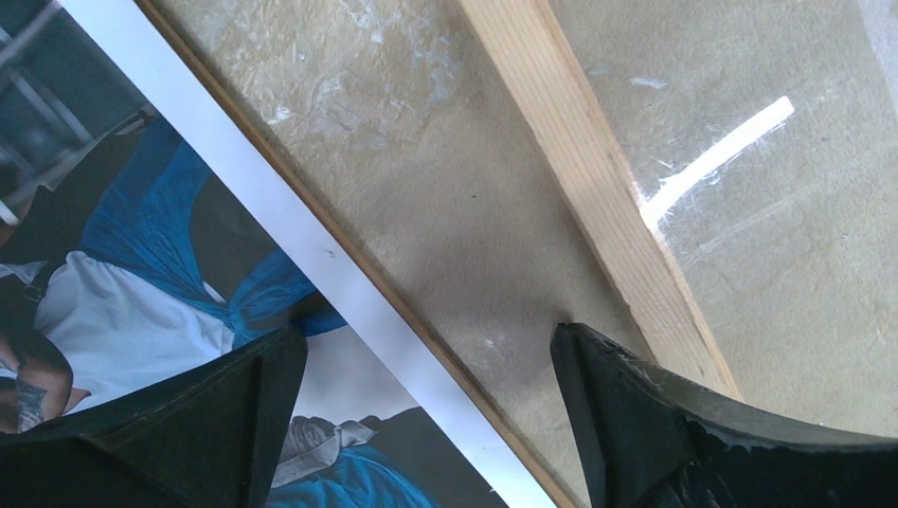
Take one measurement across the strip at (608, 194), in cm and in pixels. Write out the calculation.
Real size: about 1.9 cm
Endpoints: (572, 214), (631, 182)
Size in pixels = sqrt((631 - 572)^2 + (214 - 182)^2) = 67 px
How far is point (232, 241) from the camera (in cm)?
14.0
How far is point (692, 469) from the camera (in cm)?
7.1
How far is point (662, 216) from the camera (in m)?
0.137
